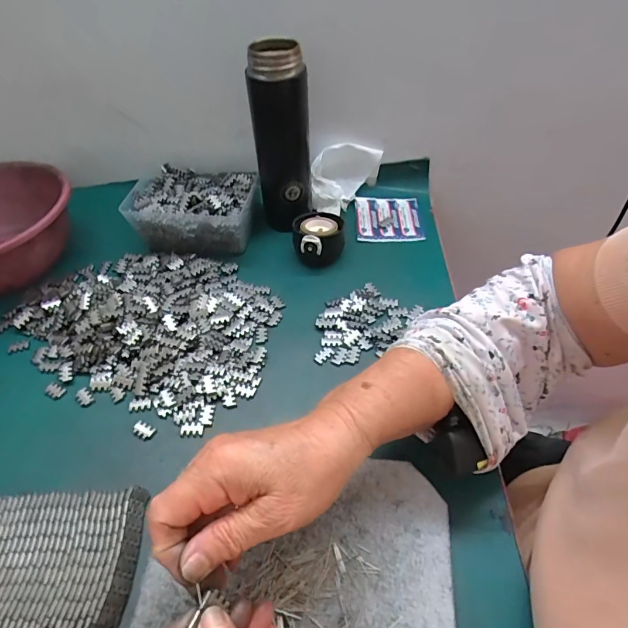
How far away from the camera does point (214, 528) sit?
0.23 meters

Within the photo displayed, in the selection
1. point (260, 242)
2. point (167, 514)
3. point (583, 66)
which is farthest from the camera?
point (260, 242)

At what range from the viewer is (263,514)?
0.22 m

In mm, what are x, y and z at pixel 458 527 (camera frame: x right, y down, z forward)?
(105, 155, 302)

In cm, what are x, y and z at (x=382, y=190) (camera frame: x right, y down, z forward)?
(9.7, -17.5, 58.7)

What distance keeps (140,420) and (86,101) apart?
432 mm

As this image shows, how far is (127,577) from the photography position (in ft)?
0.95

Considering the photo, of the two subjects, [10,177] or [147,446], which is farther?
[10,177]

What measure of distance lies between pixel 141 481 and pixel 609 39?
51.9 cm

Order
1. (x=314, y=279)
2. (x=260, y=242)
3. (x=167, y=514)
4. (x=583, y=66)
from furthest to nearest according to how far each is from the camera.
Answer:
(x=260, y=242)
(x=314, y=279)
(x=583, y=66)
(x=167, y=514)

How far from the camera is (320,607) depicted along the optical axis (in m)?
0.27

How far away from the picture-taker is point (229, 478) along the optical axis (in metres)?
0.22

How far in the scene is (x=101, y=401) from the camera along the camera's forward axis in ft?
1.30

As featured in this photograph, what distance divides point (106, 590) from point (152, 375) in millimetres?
176

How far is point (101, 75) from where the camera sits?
51.4 centimetres

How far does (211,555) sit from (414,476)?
0.17m

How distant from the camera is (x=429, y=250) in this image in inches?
20.42

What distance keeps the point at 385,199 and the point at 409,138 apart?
83 mm

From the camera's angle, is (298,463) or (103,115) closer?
(298,463)

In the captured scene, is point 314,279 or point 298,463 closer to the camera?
point 298,463

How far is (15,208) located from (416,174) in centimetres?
54.4

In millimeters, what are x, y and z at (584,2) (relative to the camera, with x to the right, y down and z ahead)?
(170, -197, 262)

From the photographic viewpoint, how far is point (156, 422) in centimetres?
37.7
